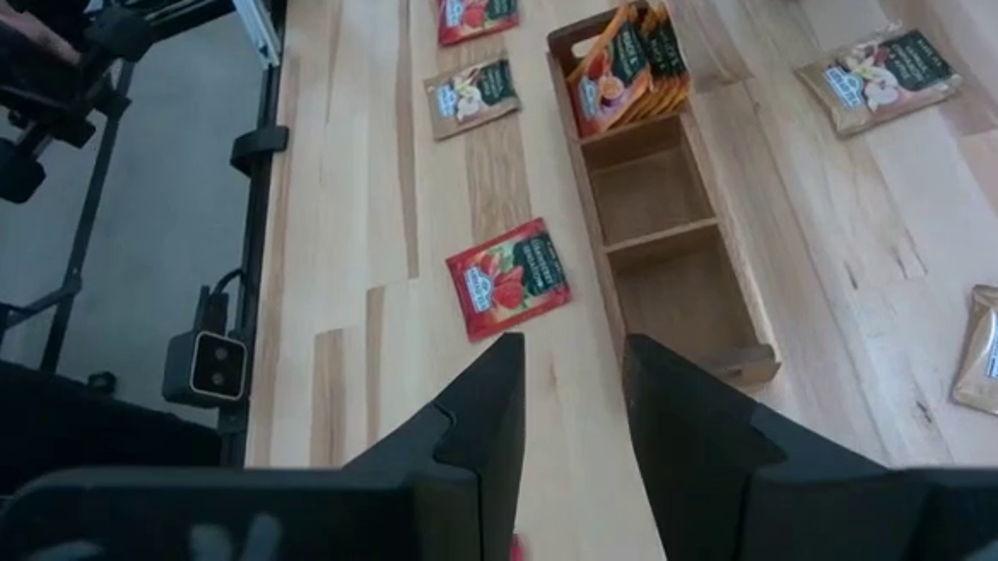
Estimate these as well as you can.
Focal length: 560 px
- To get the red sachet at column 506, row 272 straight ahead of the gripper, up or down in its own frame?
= down
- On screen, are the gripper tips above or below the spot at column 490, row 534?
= above
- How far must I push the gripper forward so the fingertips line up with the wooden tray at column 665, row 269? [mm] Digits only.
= 220
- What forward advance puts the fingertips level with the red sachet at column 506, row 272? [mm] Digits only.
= 256
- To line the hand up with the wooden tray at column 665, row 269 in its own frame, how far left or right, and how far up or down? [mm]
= right: 78, then down: 71
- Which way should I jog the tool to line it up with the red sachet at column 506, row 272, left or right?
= left
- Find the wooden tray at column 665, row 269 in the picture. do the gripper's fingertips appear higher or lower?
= lower
